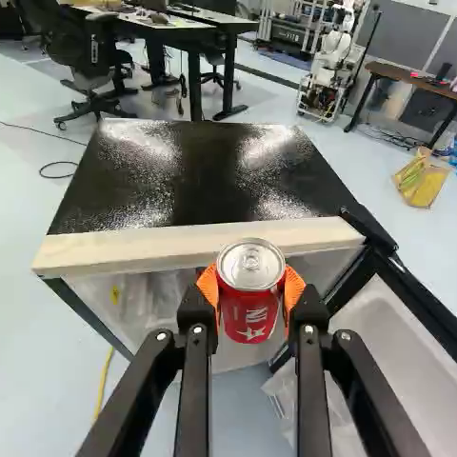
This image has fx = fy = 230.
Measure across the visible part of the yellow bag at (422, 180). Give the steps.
Real span ~ 36.2 cm
Edges: (406, 165), (437, 194)
Apparent span = sqrt((437 - 406)**2 + (194 - 165)**2) = 42 px
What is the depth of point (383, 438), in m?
0.082
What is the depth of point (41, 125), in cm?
185.5
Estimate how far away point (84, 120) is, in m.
2.007
